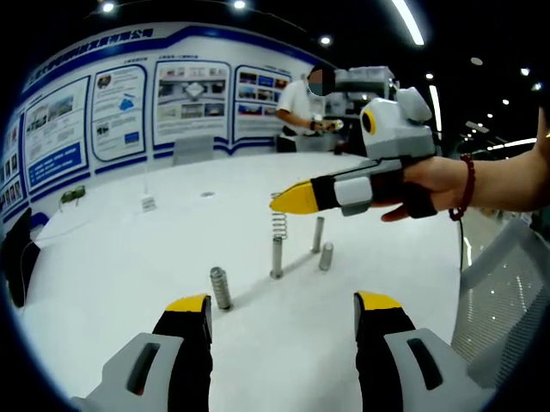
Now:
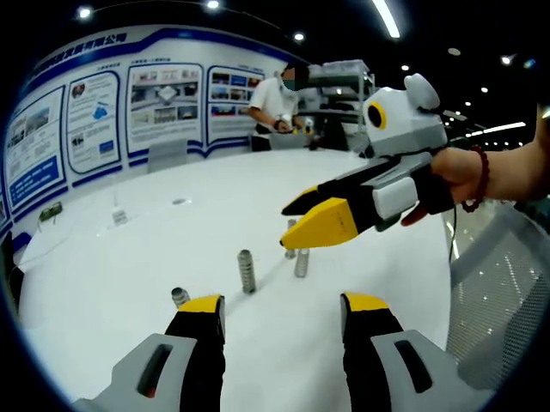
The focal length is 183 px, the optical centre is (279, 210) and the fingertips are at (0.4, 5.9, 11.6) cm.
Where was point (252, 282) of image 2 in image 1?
[279, 268]
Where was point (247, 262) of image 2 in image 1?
[279, 249]
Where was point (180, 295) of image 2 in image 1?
[217, 275]
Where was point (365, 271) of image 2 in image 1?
[383, 270]
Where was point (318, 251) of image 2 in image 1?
[341, 248]
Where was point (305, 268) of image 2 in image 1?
[329, 263]
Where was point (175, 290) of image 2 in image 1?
[214, 270]
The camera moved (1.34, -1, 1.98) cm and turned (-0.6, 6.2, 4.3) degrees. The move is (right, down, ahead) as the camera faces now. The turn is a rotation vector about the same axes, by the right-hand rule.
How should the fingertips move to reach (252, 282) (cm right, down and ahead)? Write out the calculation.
Same point in image 1: (279, 268)
Lens distortion: too large to triangulate
Estimated depth ≈ 19.6 cm
Right of the camera ≈ -3.1 cm
Down from the camera ≈ 8.3 cm
From the fingertips = (right, down, depth) - fingertips = (-3.1, 8.3, 19.6) - (0.4, 5.9, 11.6) = (-3.5, 2.4, 8.0) cm
Between the fingers? no
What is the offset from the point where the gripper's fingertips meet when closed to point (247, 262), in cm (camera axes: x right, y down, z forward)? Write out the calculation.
Same point in image 1: (279, 249)
Lens distortion: small
With the camera's turn undone = (279, 249) rotated by (0.6, -6.2, -4.3) degrees = (262, 248)
Shift in x = 262 - 247 = 15 px
Pixels from centre = 262 - 279 = -17 px
Depth = (focal length · move right - pixels from centre · move ahead) / shift = (183 · 1.34 - (-17) · 1.98) / 15 = (245.22 - (-33.66)) / 15 = 278.88 / 15 = 18.6 cm
Right of the camera ≈ -3.3 cm
Down from the camera ≈ 5.5 cm
From the fingertips = (right, down, depth) - fingertips = (-3.3, 5.5, 18.6) - (0.4, 5.9, 11.6) = (-3.7, -0.4, 7.0) cm
Between the fingers? no
